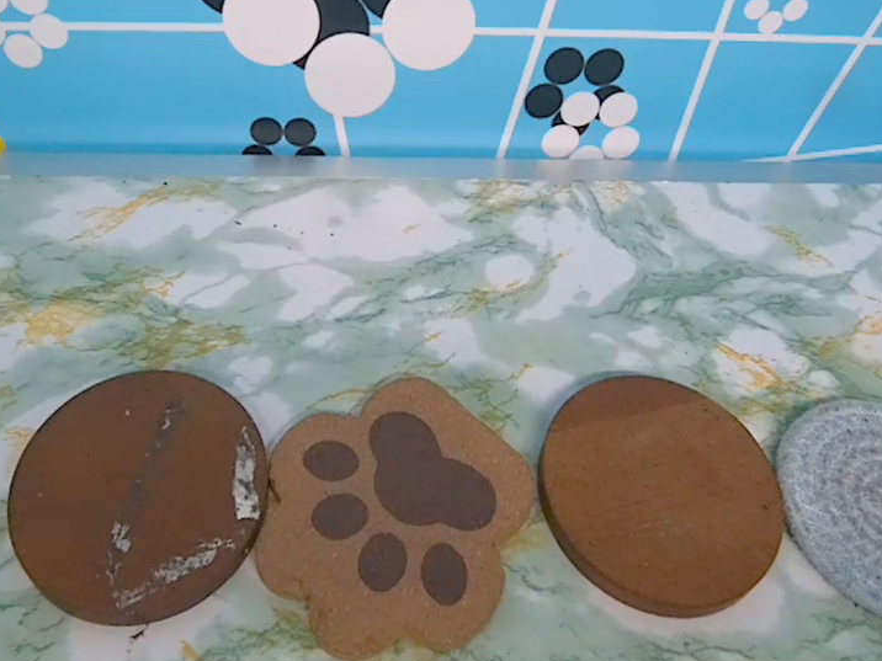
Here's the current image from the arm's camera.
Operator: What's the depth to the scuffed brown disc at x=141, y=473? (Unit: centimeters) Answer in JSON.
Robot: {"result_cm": 37.3}
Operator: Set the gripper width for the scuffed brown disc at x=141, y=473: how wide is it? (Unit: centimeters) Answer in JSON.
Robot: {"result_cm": 11.2}
